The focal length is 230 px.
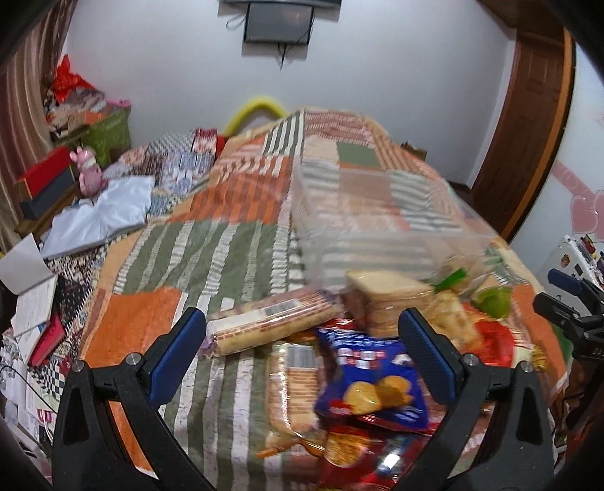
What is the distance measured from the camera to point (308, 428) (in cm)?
11.6

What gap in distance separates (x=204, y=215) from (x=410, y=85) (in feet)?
5.887

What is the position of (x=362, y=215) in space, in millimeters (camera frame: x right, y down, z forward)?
(99, -48, 373)

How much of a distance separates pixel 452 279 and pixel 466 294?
34 mm

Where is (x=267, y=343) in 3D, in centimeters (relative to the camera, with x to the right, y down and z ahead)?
(-2.8, 7.8, 16.9)

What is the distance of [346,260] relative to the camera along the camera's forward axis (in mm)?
237

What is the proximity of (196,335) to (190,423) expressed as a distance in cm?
10.3

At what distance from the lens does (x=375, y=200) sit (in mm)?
425

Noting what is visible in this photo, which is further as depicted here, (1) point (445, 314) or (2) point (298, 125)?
(2) point (298, 125)

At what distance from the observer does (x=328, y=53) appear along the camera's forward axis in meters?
1.130

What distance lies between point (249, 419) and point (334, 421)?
0.063 metres

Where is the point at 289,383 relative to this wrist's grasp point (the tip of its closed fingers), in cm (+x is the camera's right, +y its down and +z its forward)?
(-0.9, 6.5, 1.4)

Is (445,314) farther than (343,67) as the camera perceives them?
No

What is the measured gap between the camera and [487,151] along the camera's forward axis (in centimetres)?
164.3

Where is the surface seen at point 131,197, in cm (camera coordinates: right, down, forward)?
(-53.3, -14.5, 56.7)

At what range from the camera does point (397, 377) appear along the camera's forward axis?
0.406 feet

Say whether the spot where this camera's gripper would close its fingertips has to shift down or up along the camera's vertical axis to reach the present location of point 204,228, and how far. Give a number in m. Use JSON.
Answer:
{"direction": "up", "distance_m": 0.056}

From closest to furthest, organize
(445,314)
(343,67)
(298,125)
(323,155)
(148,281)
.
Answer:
(445,314)
(148,281)
(323,155)
(298,125)
(343,67)

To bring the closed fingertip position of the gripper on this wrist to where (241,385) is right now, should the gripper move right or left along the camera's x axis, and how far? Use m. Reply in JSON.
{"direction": "left", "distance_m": 0.048}

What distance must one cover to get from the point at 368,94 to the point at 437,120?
692 mm

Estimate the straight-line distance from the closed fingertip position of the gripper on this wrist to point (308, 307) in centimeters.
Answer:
5.2

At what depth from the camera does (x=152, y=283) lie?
8.76 inches

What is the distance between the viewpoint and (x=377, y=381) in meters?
0.122

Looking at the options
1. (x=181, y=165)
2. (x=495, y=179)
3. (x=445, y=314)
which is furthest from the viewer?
(x=495, y=179)

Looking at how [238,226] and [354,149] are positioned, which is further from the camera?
[354,149]

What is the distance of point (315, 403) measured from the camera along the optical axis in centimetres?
13.1

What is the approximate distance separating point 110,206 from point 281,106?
1265mm
